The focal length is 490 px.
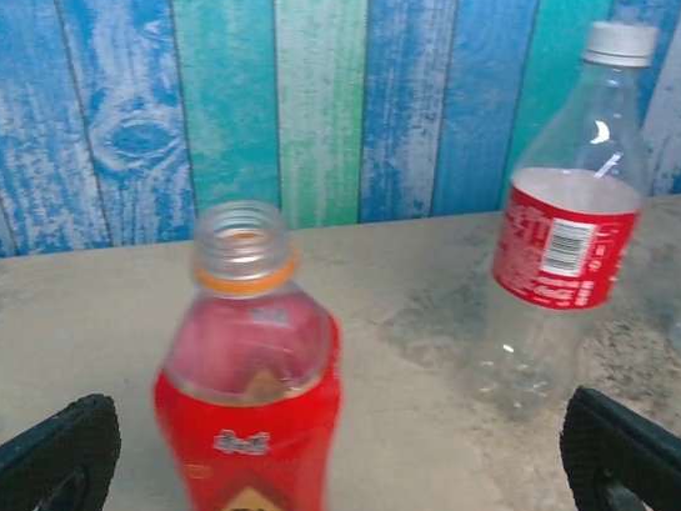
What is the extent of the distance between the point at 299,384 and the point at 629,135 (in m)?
0.221

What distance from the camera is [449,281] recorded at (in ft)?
1.610

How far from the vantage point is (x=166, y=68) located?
0.465 m

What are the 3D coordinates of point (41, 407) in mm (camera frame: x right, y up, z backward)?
(-213, -109, -344)

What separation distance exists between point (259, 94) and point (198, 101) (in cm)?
6.2

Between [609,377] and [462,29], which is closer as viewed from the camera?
[609,377]

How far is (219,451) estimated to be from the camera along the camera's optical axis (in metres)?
0.148

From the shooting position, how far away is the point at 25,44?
0.426m

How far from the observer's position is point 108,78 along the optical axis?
0.457 meters

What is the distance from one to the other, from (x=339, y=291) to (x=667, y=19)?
0.505m

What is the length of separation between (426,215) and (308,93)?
0.219 m

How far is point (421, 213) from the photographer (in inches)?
24.44

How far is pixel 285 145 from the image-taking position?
1.752ft

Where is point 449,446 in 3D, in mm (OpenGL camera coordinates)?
(73, -129, -331)

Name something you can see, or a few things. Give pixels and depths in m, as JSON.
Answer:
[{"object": "all-red bottle", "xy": [253, 411], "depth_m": 0.141}, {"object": "white cap", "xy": [621, 40], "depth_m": 0.228}, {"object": "red label", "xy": [565, 243], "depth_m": 0.265}]

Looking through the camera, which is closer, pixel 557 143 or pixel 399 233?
pixel 557 143

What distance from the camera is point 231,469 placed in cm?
15.4

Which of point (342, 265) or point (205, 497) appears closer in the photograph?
point (205, 497)
